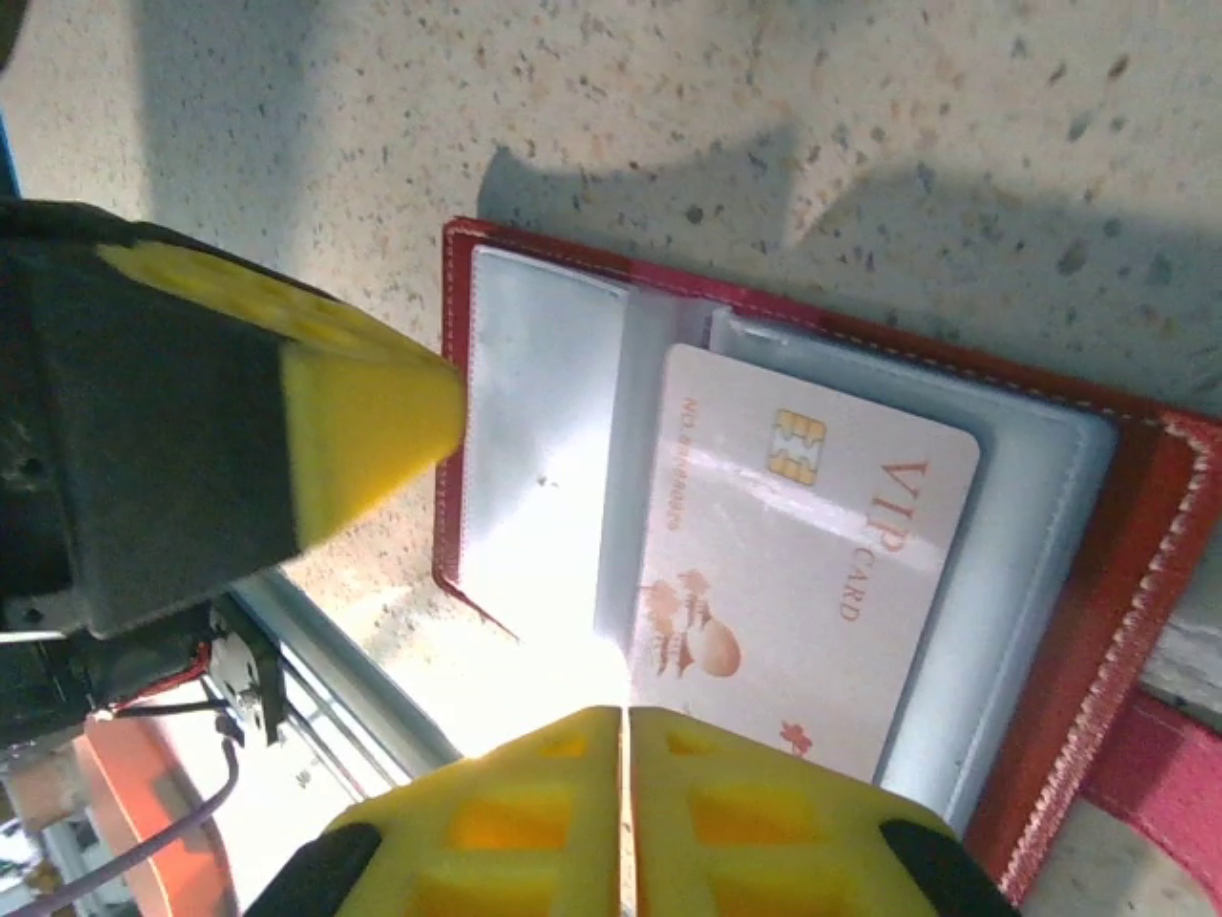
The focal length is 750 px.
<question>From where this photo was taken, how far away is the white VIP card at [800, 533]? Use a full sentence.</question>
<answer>Relative to the camera, the white VIP card at [800, 533] sits at a depth of 12.8 centimeters.</answer>
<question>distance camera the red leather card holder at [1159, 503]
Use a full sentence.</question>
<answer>The estimated depth of the red leather card holder at [1159, 503] from the camera is 9.5 centimeters.</answer>
